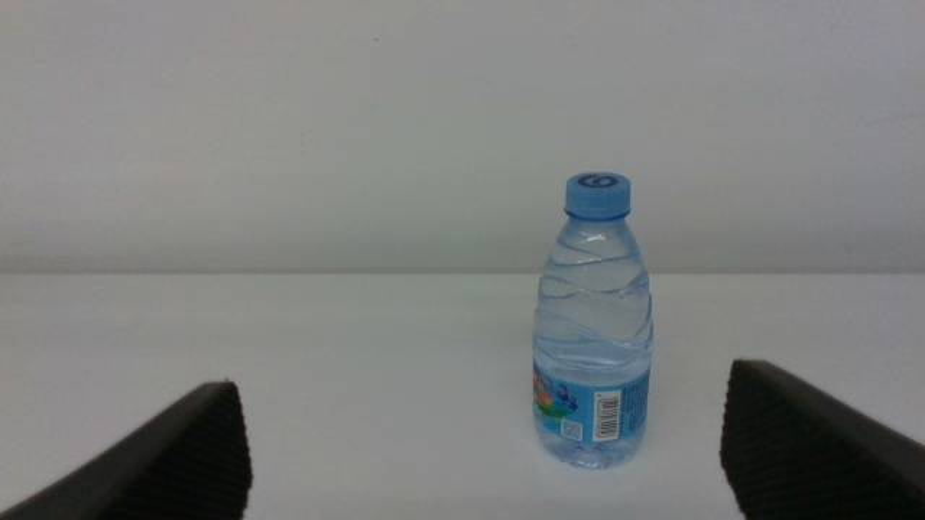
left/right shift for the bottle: 60 mm to the right.
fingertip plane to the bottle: 205 mm.
